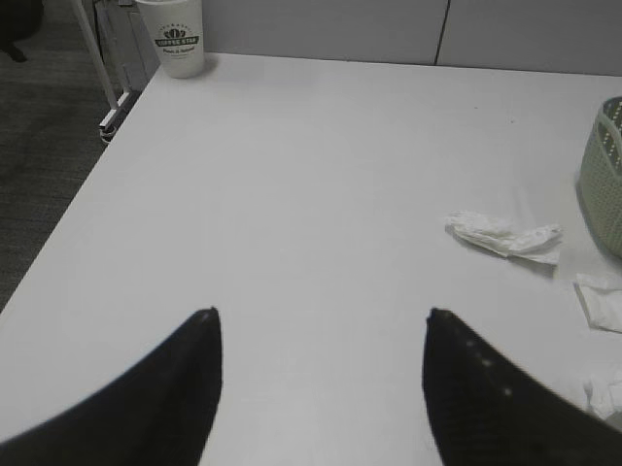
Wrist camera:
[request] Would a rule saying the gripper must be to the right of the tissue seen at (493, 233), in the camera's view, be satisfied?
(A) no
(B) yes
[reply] (A) no
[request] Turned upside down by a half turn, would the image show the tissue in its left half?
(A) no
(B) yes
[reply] (B) yes
